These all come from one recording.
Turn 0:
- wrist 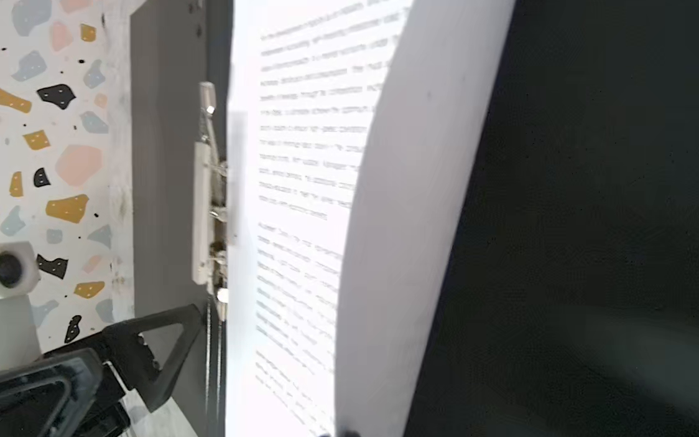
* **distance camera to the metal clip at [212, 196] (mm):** 215
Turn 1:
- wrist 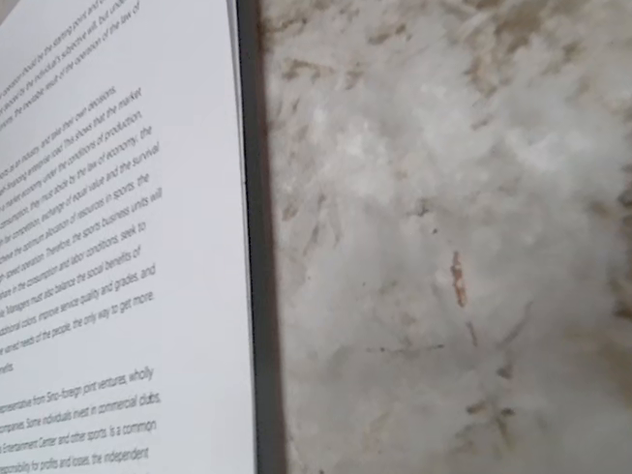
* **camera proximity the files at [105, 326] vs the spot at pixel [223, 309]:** spot at pixel [223, 309]
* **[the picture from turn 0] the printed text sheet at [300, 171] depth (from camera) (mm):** 174
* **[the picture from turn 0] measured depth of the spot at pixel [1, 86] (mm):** 540
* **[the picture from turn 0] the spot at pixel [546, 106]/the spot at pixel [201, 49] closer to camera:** spot at pixel [546, 106]
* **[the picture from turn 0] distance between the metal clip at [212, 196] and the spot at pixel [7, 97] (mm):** 530
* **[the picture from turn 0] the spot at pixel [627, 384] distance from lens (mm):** 87
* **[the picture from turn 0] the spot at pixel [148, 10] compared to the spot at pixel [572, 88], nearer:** spot at pixel [572, 88]
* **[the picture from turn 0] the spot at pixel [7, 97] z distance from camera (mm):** 546
